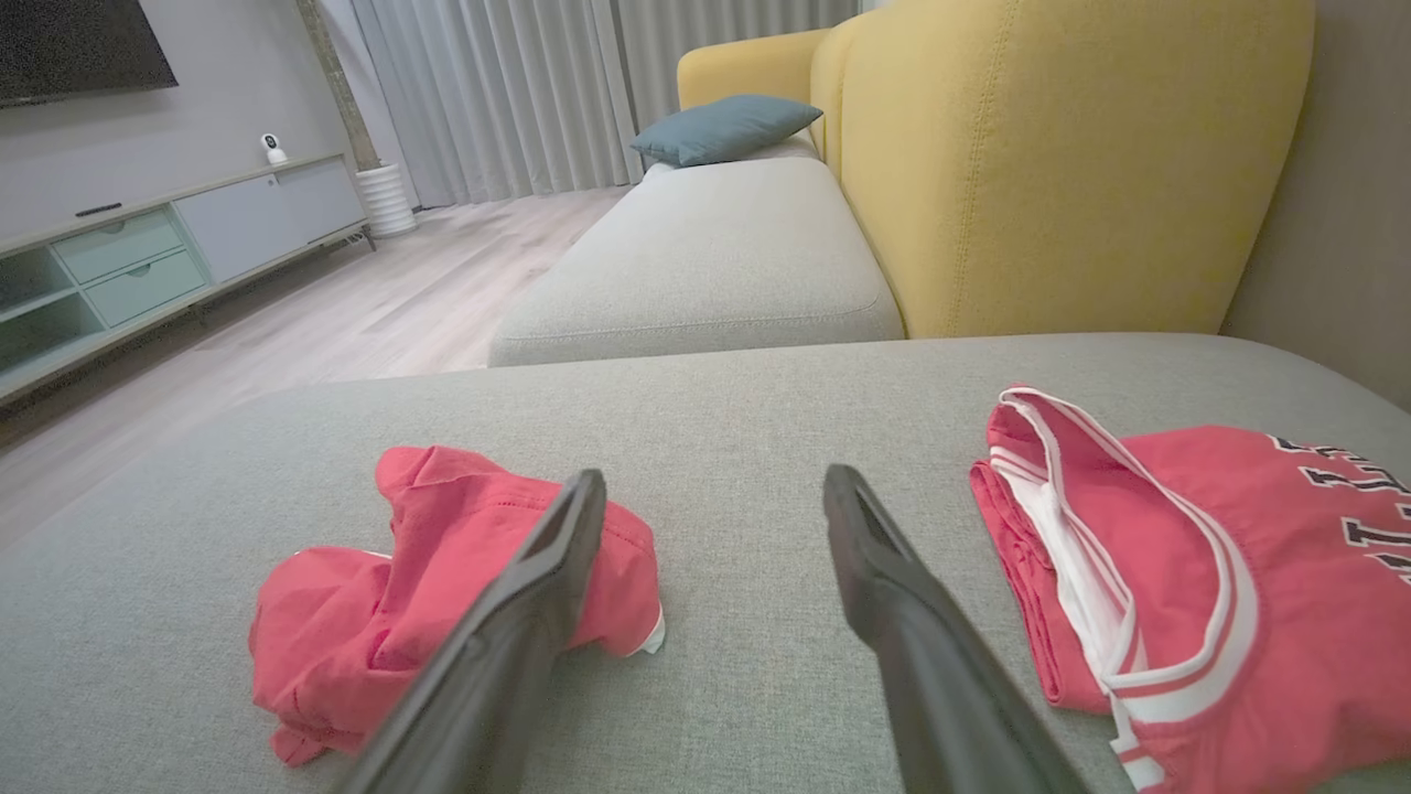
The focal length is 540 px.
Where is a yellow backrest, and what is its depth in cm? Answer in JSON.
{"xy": [1055, 130], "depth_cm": 46.5}
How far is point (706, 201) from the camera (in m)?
1.10
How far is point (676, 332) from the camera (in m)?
0.68
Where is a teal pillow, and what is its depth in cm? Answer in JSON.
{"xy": [712, 133], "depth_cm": 157.3}
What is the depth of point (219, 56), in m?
2.35
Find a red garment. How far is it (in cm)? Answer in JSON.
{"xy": [359, 610], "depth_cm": 21.3}
